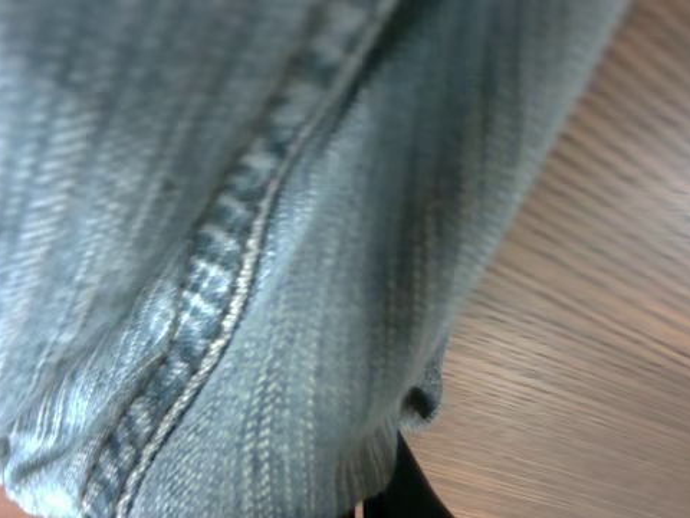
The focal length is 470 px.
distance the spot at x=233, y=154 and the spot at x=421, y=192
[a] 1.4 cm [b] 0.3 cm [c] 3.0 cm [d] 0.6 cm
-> c
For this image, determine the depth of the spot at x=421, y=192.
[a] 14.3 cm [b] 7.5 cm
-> b
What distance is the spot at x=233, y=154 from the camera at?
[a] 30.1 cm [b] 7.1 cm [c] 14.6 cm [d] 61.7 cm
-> b
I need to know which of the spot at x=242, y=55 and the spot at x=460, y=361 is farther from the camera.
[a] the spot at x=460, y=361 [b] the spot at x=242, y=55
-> a
